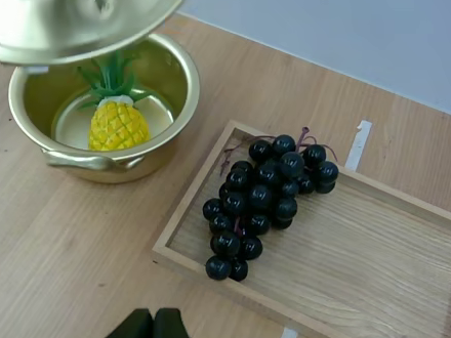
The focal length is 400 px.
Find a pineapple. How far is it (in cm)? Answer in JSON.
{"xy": [119, 127], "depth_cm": 34.7}
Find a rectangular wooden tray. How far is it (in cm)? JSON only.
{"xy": [374, 270], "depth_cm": 35.0}
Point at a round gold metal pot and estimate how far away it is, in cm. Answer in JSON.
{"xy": [46, 100], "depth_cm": 38.7}
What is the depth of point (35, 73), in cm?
36.5
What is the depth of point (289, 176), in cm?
33.0
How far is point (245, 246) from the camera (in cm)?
32.2
